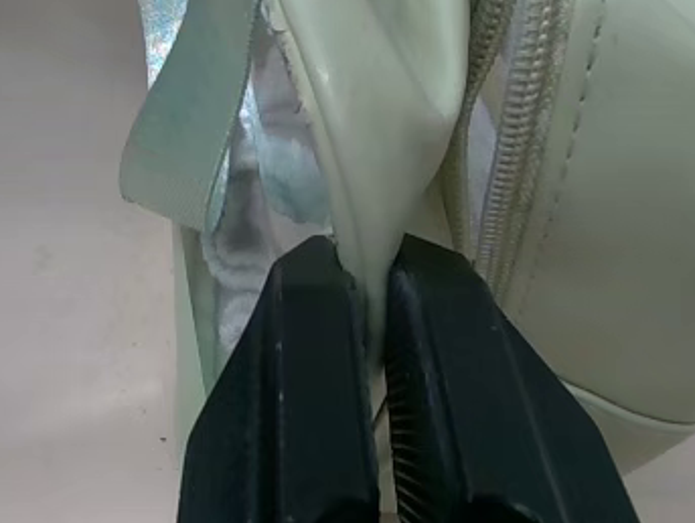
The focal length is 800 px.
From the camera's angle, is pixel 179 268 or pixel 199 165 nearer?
pixel 199 165

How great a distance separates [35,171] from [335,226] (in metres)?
0.174

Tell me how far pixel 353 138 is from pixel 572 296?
0.131ft

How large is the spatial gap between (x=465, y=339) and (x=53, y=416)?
0.152 metres

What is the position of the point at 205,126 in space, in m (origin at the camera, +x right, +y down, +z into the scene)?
(-0.026, -0.025, 0.144)

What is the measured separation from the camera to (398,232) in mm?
83

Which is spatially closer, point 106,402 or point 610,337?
point 610,337

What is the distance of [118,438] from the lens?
196 millimetres

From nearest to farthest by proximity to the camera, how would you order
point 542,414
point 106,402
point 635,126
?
point 542,414
point 635,126
point 106,402

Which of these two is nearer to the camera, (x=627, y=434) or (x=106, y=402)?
(x=627, y=434)

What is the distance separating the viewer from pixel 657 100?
0.302 ft

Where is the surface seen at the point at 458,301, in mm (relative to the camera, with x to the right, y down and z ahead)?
(10, 4, 76)

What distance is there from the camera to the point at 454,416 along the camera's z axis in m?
0.066

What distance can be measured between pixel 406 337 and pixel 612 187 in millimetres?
36

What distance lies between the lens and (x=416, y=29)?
88 mm

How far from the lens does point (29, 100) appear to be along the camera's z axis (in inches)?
9.54

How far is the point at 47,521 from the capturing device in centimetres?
18.4

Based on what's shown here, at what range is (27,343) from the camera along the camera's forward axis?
204 mm

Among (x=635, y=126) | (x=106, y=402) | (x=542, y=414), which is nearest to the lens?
(x=542, y=414)

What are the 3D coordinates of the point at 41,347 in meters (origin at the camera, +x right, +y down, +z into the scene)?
(-0.079, 0.022, 0.204)

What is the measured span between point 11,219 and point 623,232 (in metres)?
0.177

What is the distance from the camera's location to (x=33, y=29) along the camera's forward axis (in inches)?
10.14
